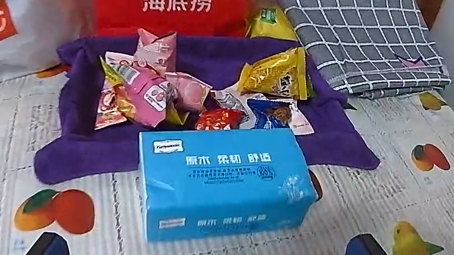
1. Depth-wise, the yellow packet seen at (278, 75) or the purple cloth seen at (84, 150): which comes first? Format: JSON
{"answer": "purple cloth"}
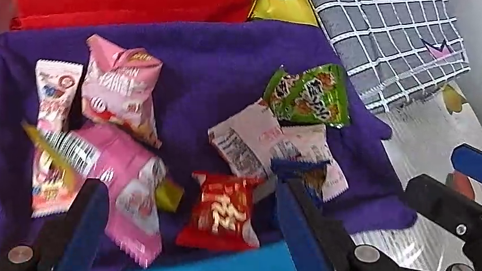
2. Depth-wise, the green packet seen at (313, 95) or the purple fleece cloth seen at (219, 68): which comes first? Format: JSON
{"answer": "green packet"}
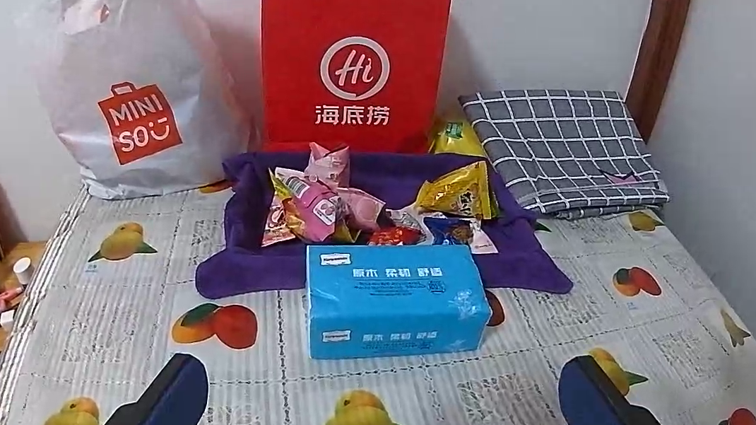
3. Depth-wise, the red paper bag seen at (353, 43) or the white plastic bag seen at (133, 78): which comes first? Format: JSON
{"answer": "white plastic bag"}
